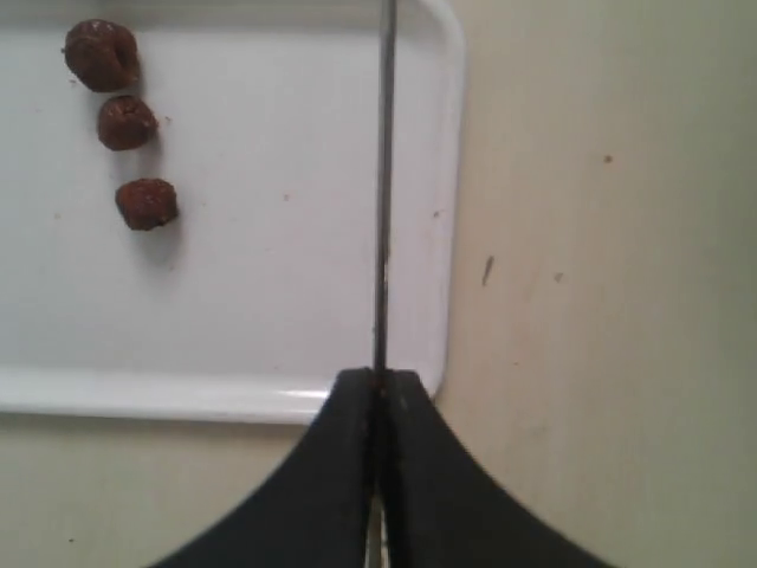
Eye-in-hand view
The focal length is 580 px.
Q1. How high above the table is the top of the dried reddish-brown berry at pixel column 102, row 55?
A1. It reaches 1.9 cm.

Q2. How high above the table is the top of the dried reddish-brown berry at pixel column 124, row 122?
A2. It reaches 2.0 cm.

